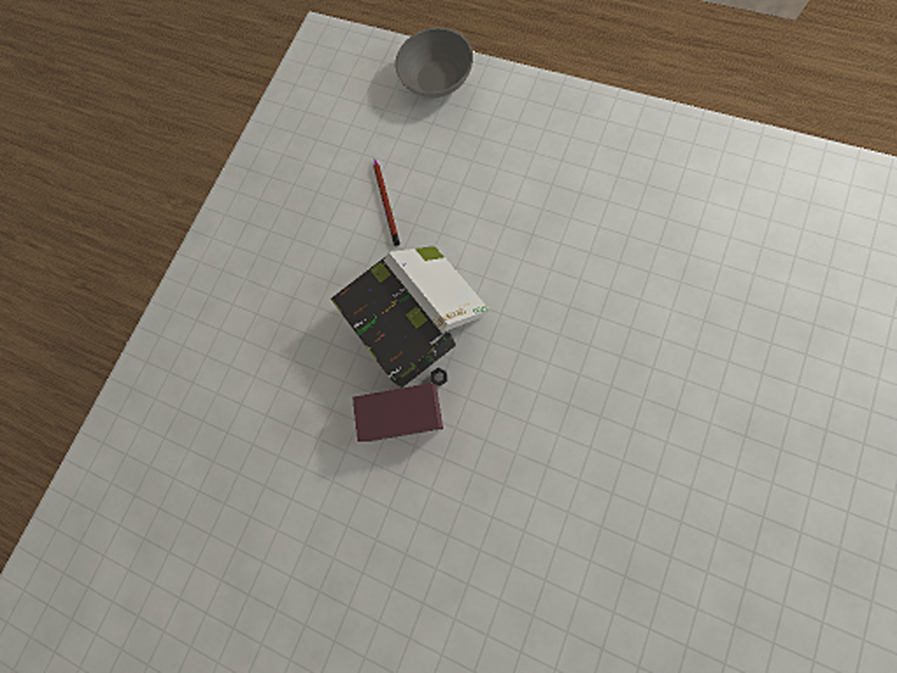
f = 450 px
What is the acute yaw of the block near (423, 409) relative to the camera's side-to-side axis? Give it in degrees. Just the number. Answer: 9
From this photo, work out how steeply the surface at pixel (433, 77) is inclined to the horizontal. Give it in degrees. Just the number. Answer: 0
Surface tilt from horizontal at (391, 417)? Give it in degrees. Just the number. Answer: 0
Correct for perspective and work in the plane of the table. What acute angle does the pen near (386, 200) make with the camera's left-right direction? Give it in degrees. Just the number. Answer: 75
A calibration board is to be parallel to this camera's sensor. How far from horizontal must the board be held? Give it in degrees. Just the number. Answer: 15
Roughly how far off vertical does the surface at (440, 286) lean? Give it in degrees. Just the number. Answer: 42
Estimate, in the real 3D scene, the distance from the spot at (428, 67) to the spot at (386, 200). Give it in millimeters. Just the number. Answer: 222
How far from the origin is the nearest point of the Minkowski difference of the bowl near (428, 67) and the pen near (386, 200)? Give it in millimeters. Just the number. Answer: 103
